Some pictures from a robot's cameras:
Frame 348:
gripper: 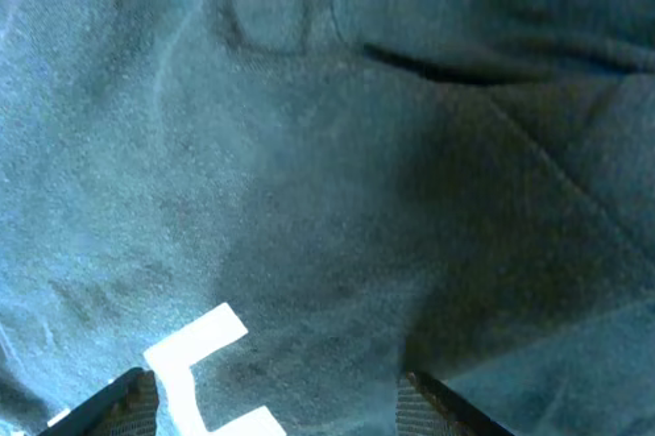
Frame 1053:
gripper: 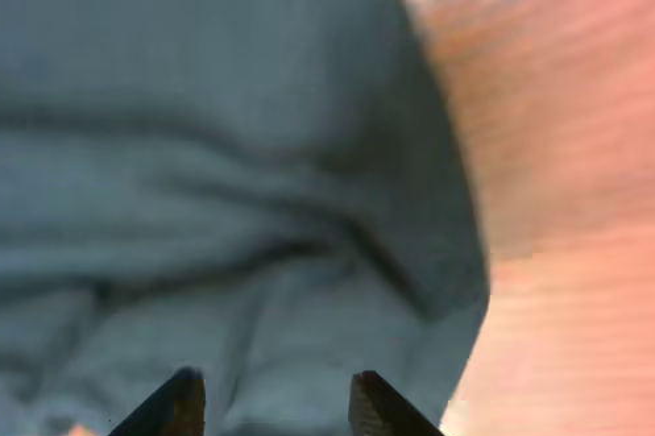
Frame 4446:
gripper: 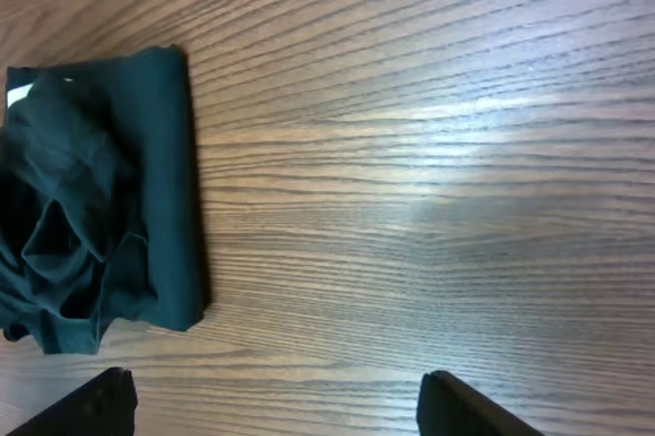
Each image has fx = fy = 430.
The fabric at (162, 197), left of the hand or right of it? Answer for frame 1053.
left
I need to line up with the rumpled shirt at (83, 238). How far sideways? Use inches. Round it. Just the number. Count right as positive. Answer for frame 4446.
-5
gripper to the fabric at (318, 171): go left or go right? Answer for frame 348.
right
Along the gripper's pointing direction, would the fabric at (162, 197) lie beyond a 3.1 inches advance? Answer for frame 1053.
yes
